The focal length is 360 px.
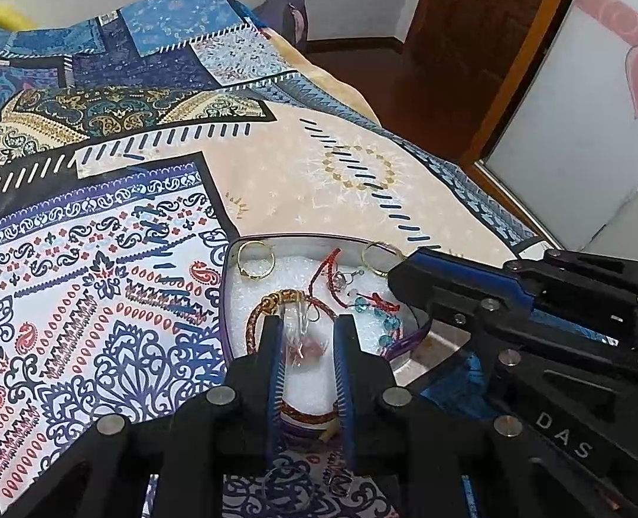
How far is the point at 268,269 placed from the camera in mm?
171

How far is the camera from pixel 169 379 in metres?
0.15

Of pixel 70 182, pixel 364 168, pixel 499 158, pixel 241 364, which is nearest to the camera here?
pixel 241 364

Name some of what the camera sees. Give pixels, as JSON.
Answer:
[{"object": "clear glassy ornament", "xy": [301, 327]}]

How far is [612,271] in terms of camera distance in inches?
4.93

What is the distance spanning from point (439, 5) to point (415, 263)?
2.00m

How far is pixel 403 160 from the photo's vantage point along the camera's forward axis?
0.908 ft

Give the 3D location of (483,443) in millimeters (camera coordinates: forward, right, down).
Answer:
(67, 36, 41)

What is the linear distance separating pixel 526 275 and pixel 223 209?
17.0cm

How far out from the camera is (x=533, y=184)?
103.6 centimetres

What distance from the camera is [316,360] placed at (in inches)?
5.55

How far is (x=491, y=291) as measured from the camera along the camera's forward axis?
12.4 centimetres

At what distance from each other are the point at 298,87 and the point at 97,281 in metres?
0.40

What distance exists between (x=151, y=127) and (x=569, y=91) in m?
1.10

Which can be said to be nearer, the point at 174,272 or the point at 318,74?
the point at 174,272

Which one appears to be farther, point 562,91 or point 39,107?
point 562,91

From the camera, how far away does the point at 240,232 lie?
20.7 centimetres

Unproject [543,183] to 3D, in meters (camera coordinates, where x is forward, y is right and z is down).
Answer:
(1.003, 0.731, -0.233)
